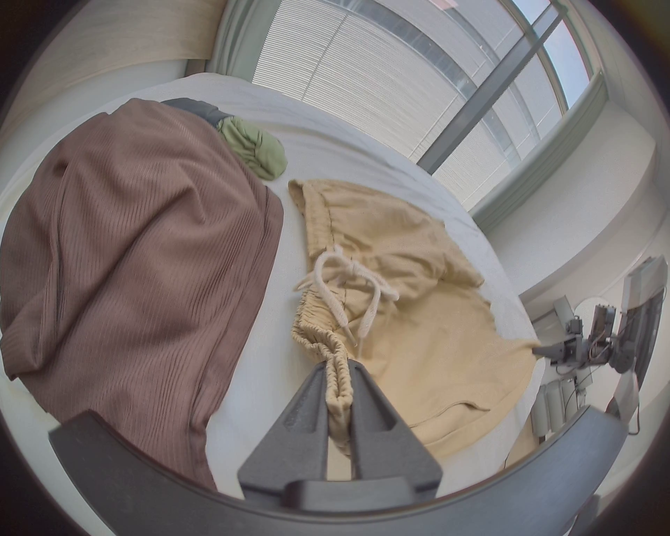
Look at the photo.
(1) Which of the spot at 427,332 or the spot at 430,365 is the shorter distance from the camera?
Solution: spot at 430,365
(2) So how far away from us is the spot at 221,274 in this picture (meters)? No need to be exact. Number only.
Solution: 0.12
(3) In this picture, how far from the camera is the spot at 257,212 (meters)? No need to be exact. Number only.
Solution: 0.17
(4) What is the distance between the camera and the spot at 412,241 (meters)? No need to be exact. Number only.
Solution: 0.23
(5) Estimate the distance from the camera to the spot at 262,264. Measure in meters. No need to be exact. Number only.
Solution: 0.16
(6) I'd like the distance from the camera to the spot at 378,163. Measure in meters. No need to be exact. Number only.
Solution: 0.54
